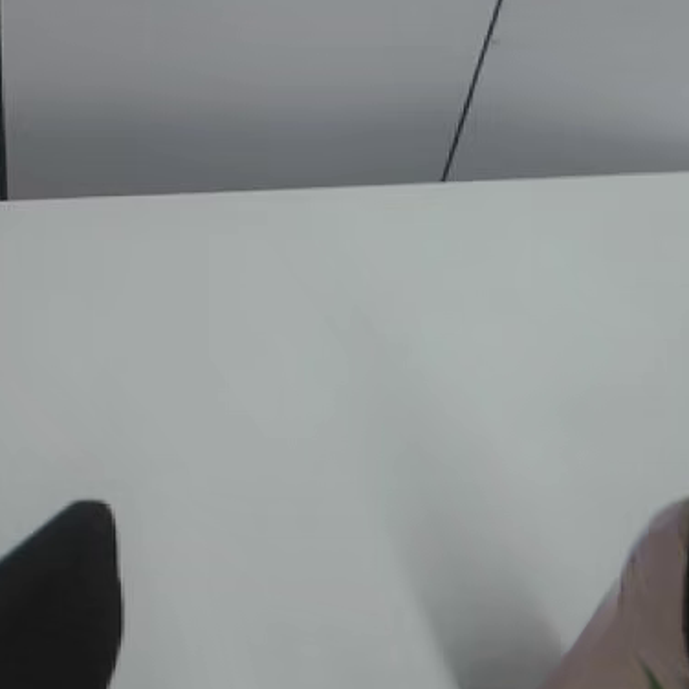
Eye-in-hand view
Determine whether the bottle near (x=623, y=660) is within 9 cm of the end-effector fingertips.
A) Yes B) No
B) No
